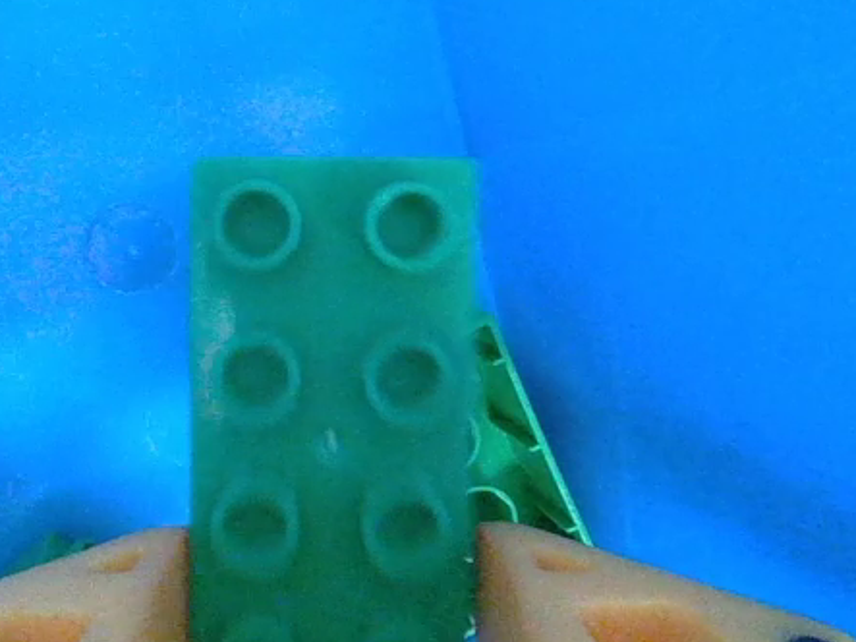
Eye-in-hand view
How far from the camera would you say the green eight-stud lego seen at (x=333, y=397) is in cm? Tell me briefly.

The green eight-stud lego seen at (x=333, y=397) has a depth from the camera of 8.2cm.

